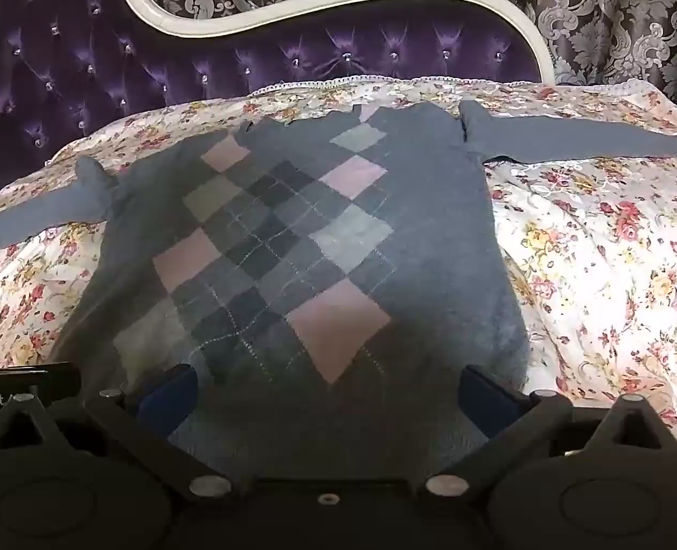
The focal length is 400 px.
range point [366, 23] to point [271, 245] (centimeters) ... 53.0
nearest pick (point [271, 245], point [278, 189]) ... point [271, 245]
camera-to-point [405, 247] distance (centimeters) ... 29.2
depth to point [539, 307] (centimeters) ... 29.8
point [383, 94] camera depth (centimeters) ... 58.3
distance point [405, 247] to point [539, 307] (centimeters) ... 12.4
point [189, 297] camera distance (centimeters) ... 27.9
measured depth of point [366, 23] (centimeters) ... 61.7
